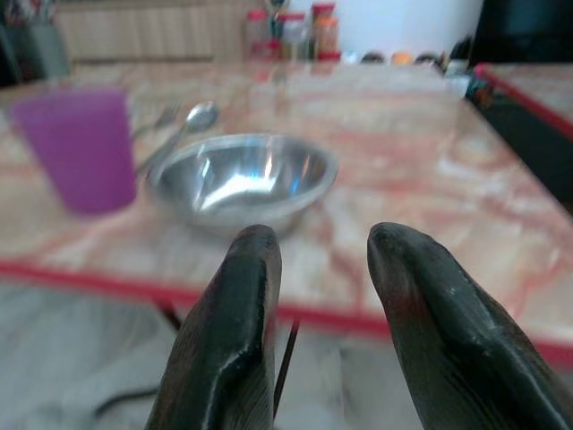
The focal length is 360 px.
nearest to cam (the surface at 123,245|the bowl at pixel 239,179): the surface at 123,245
viewer distance to the surface at 192,323: 0.062m
the surface at 221,29 depth estimate: 1.194m
estimated depth of the surface at 225,176: 0.280m
range to the surface at 314,118: 0.486m
depth of the surface at 265,107: 0.545m
depth of the surface at 119,146: 0.261m
Euclidean the bowl at pixel 239,179–the surface at 123,245: 0.096m
